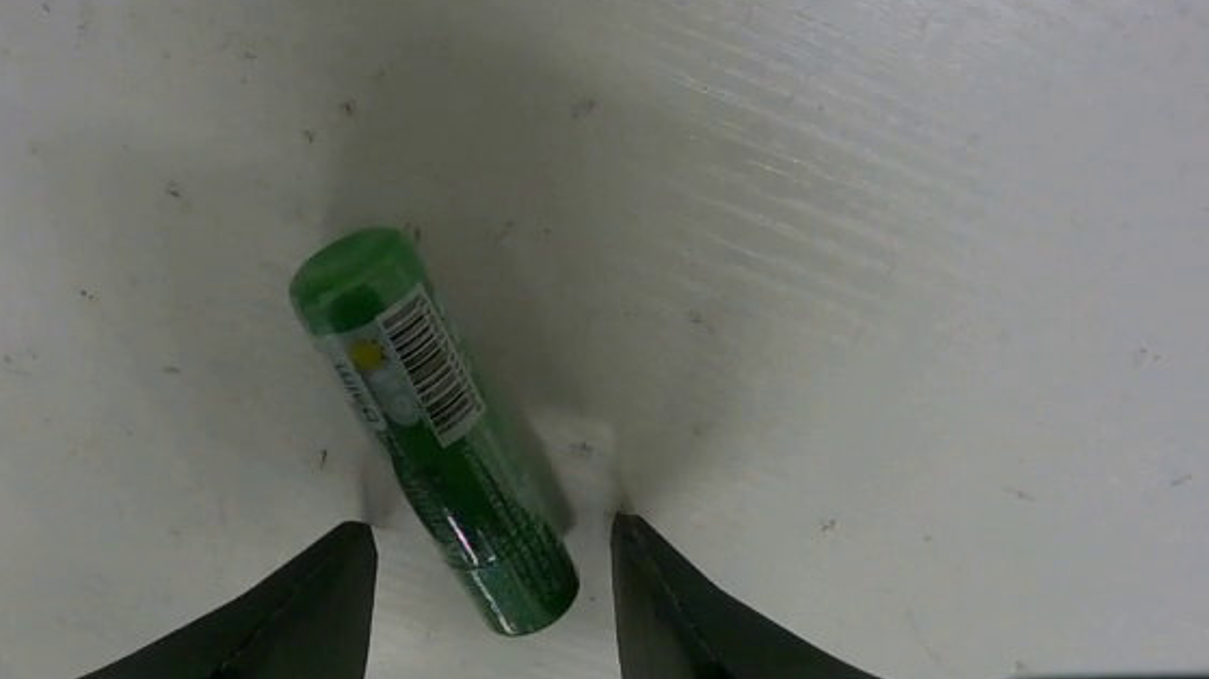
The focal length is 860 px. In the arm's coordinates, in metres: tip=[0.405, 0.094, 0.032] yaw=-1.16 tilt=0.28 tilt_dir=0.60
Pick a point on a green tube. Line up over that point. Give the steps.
Green tube: at (366, 301)
Where the gripper would land: (491, 538)
Gap right in the picture ≈ -0.013 m
Gap up in the picture ≈ 0.052 m
Picture right, in the arm's axes = (cos(yaw), sin(yaw)) = (cos(-1.16), sin(-1.16)) = (0.399, -0.917)
Picture up, in the arm's axes = (-sin(yaw), cos(yaw)) = (0.917, 0.399)
Move = gap right × picture right + gap up × picture up = -0.013 × (0.399, -0.917) + 0.052 × (0.917, 0.399) = (0.042, 0.033) m
Goal = tip + move = (0.405, 0.094) + (0.042, 0.033) = (0.447, 0.127) m
Length of the move = √(0.042² + 0.033²) = 0.053 m
Lined up before moving (within 0.02 m)? 0.053 ≥ 0.02, so no
